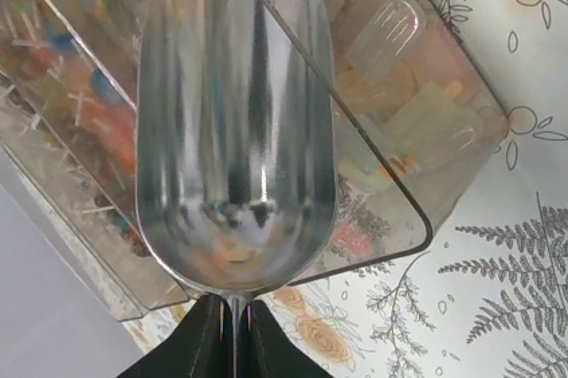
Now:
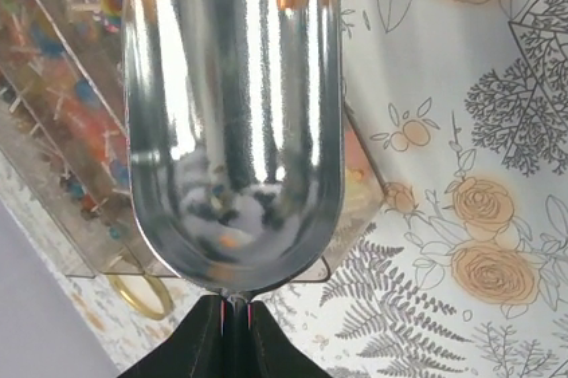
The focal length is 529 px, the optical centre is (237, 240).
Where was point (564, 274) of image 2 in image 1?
out of view
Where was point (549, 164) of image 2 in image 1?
out of view
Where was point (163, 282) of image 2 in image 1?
hidden
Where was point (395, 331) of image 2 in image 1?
out of view
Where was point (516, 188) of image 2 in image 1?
out of view
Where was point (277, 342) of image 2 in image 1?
on the gripper
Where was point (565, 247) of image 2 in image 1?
out of view
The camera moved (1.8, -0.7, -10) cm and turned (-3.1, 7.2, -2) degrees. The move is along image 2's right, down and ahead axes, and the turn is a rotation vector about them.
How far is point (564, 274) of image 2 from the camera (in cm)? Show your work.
Match in image 1: out of view, so can't triangulate
Depth ≈ 22.6 cm
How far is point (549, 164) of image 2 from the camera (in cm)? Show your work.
Match in image 1: out of view, so can't triangulate
Depth ≈ 20.0 cm
